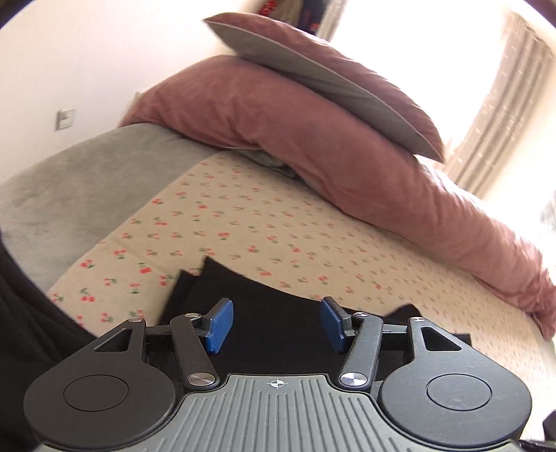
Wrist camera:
- From where this photo was taken, how far away is the pants @ <221, 277>? Round it.
- approximately 29 cm
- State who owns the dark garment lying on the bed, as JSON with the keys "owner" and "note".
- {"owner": null, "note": "The photo can't show who owns the garment."}
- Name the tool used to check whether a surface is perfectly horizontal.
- A spirit level
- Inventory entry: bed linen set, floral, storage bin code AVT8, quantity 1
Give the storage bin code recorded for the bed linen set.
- AVT8
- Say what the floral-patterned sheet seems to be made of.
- It seems to be made of a woven fabric, possibly cotton.
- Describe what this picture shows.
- A bed with a cream floral sheet, reddish pillows or bedding, a grey cover and a dark garment is seen behind a gripper with two blue-tipped fingers.
- Compute the depth of the grey blanket @ <87, 181> in camera coordinates. Round it.
- approximately 30 cm
- Which one is more in the foreground, the spot at pixel <183, 206> or the spot at pixel <229, 155>?
- the spot at pixel <183, 206>
- Depth reading at the grey-backed pillow @ <312, 76>? Round it.
- approximately 50 cm
